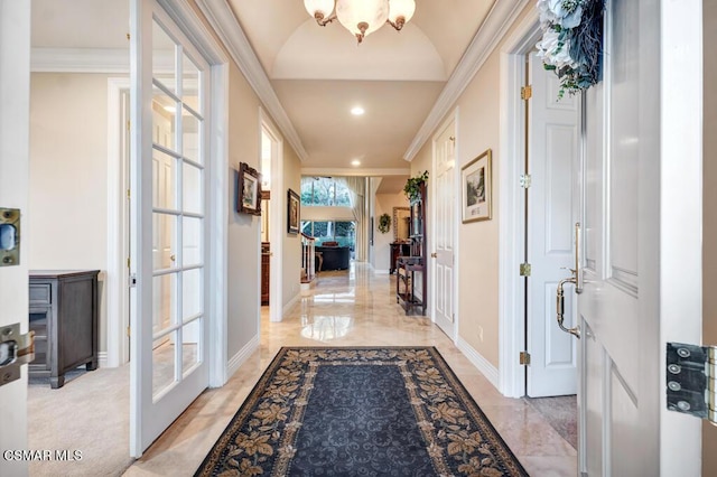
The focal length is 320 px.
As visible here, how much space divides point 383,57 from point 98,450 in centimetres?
353

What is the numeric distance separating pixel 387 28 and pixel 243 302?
9.22 feet

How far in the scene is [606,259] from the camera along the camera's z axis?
2.51 ft

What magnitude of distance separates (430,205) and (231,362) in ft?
10.5

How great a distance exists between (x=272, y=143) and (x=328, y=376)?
9.82ft

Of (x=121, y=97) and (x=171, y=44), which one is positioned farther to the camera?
(x=121, y=97)

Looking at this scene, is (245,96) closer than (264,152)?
Yes

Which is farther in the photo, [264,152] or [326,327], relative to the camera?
[264,152]

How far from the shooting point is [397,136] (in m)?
4.84

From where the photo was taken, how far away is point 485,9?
2.25 metres

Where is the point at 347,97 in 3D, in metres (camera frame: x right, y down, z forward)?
(-0.12, -1.56, 3.55)

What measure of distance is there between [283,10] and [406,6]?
45.5 inches

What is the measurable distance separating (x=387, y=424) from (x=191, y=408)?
4.08ft

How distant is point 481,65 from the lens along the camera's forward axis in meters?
2.61

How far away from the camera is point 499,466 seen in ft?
5.02

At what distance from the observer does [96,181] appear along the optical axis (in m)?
2.73

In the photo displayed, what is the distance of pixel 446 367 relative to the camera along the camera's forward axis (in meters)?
2.69

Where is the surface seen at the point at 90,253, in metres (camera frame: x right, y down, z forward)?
(-2.28, 0.13, 2.73)

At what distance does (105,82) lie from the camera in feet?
8.93

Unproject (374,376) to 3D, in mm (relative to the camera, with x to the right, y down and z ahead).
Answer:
(127, 1084, 2510)

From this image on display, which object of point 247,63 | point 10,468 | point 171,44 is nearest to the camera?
point 10,468

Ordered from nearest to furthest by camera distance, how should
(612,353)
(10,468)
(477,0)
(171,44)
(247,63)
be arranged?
1. (10,468)
2. (612,353)
3. (171,44)
4. (477,0)
5. (247,63)

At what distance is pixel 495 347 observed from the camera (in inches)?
93.7
